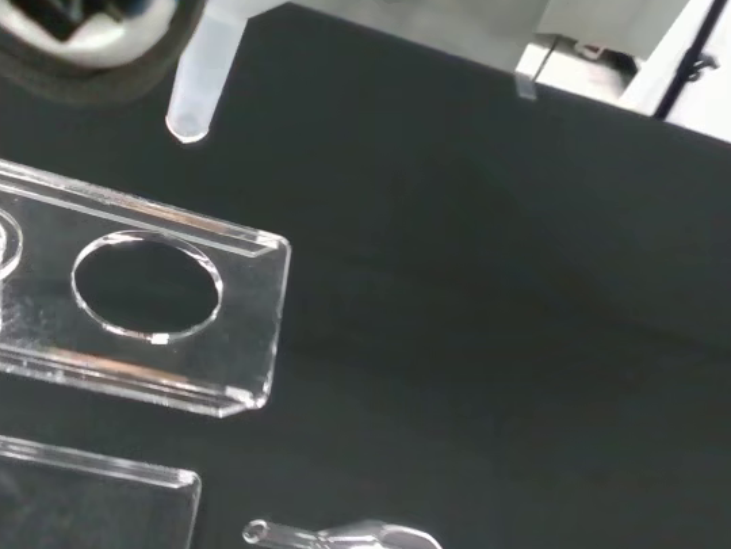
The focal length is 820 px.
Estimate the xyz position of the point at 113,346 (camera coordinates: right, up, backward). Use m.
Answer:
(-0.074, -0.021, -0.244)

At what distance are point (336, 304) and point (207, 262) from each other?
28.4 centimetres

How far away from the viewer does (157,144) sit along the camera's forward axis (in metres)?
0.60

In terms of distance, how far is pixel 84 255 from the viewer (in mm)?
258

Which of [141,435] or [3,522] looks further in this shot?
[141,435]

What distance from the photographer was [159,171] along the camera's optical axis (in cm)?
58.2

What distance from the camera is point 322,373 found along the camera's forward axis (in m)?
0.50

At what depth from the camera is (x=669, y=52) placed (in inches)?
45.62

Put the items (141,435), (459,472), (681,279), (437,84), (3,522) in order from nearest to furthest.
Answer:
(3,522)
(141,435)
(459,472)
(681,279)
(437,84)

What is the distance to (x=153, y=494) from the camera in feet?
1.35

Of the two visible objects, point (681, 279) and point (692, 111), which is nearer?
point (681, 279)

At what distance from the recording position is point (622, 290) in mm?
662

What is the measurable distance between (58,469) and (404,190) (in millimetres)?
352

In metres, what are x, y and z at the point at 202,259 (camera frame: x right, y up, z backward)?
(-0.053, 0.005, -0.267)

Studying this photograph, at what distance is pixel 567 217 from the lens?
0.71m

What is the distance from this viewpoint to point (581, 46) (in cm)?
224.3

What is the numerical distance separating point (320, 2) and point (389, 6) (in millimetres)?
95

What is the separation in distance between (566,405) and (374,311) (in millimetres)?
143

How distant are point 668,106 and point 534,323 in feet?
1.99

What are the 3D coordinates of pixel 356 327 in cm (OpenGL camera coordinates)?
(-0.6, -3.5, -53.9)

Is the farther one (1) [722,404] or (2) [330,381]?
(1) [722,404]

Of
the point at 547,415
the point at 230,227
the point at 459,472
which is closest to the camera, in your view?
the point at 230,227

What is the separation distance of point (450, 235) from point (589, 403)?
0.17 m
